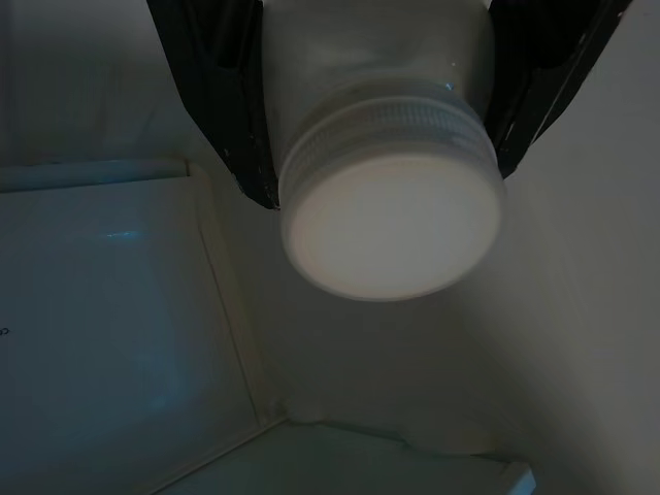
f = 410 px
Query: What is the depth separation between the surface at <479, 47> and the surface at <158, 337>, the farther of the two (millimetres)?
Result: 236
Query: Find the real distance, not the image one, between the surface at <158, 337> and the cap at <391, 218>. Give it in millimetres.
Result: 290
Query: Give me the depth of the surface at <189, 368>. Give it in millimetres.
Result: 322
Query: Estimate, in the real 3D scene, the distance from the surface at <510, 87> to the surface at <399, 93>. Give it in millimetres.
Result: 23
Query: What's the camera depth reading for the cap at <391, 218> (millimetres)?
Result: 65
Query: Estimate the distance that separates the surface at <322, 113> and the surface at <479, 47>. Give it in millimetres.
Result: 31
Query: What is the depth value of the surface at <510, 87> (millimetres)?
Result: 72
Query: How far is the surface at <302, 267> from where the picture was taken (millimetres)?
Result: 71
